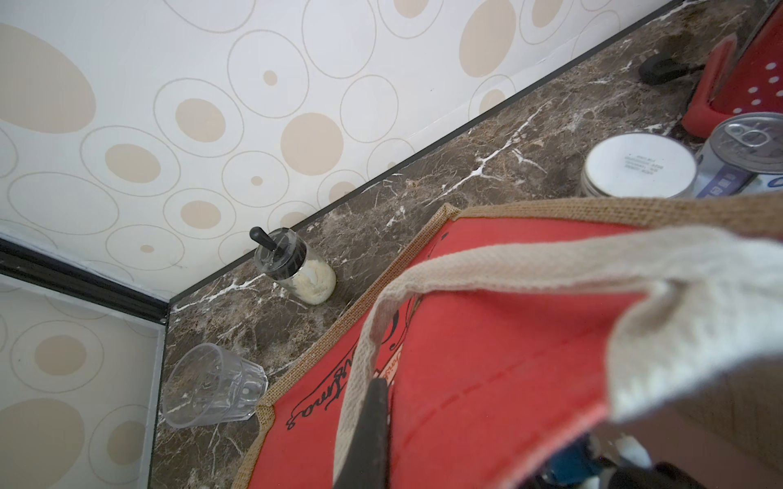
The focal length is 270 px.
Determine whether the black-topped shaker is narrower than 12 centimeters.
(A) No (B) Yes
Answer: B
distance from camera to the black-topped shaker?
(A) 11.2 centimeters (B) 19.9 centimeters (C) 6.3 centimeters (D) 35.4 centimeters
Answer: D
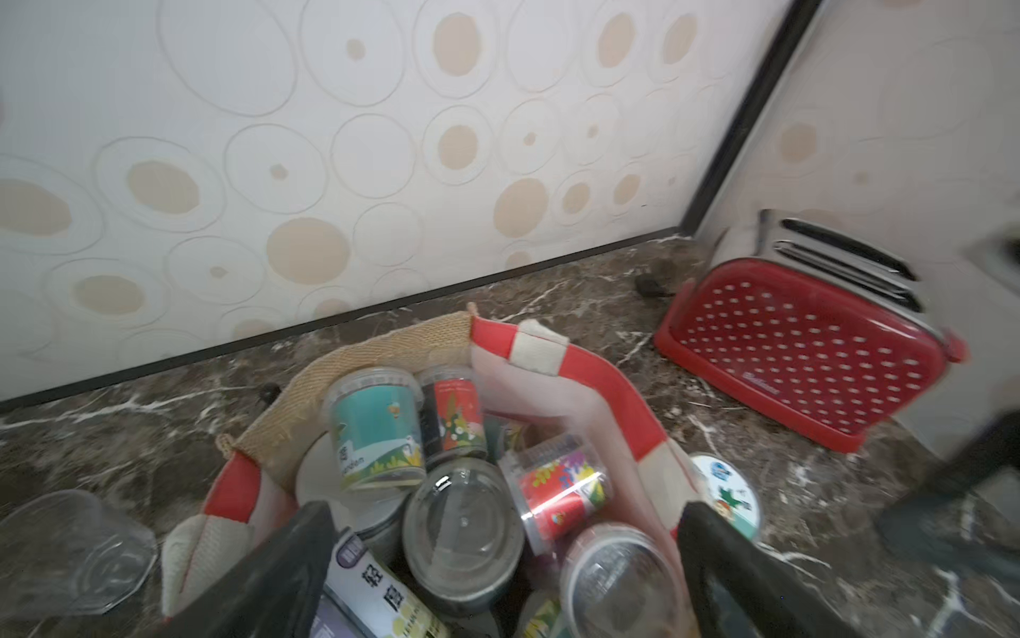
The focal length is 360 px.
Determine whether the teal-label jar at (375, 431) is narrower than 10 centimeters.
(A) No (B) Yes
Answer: B
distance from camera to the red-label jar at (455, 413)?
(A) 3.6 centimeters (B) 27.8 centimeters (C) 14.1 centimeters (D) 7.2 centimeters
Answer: B
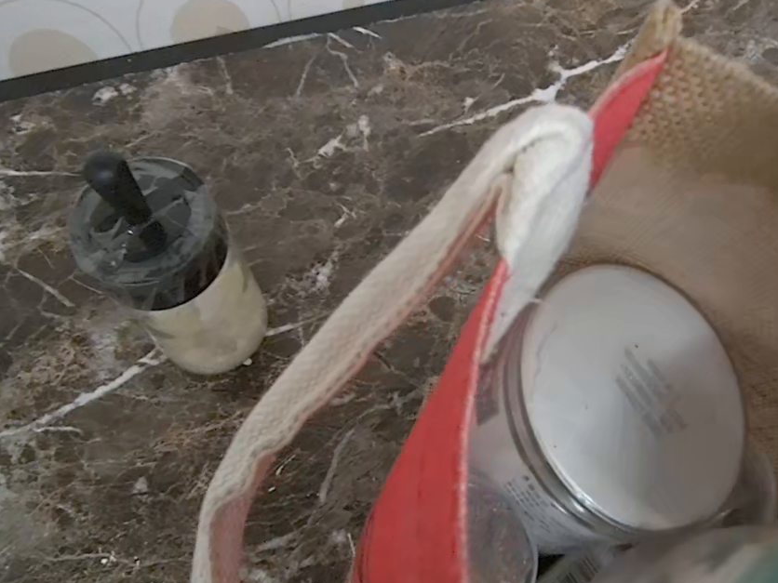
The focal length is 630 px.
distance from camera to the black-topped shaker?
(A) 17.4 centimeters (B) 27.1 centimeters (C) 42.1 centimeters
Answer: B
